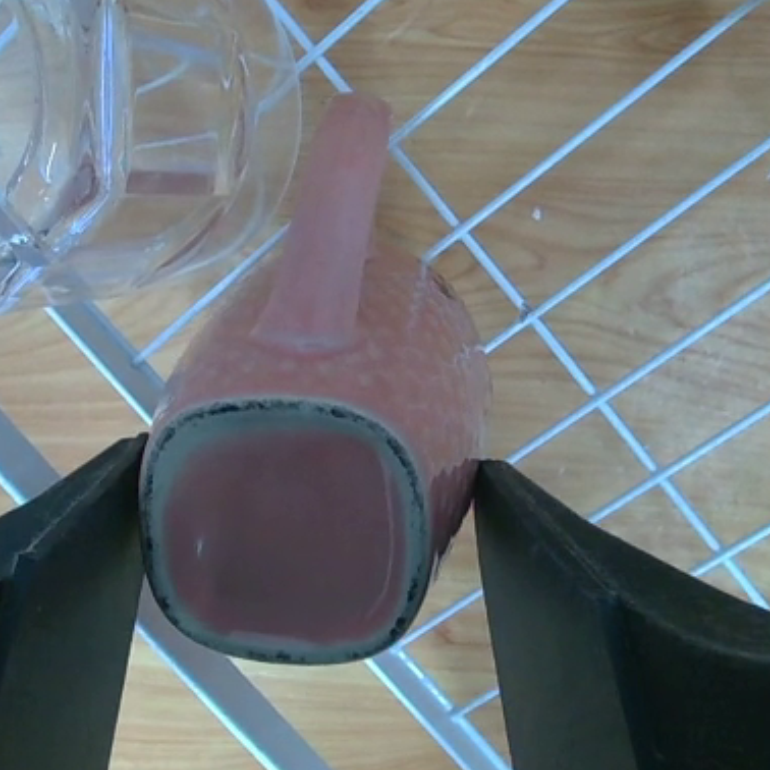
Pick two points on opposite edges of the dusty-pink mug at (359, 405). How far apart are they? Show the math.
Real size ≈ 5.1 cm
Edge pixels: (200, 328), (477, 463)
Apparent size = √((477 − 200)² + (463 − 328)²) = 308 px
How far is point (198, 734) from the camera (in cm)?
29.1
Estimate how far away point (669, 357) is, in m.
0.23
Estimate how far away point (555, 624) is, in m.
0.10
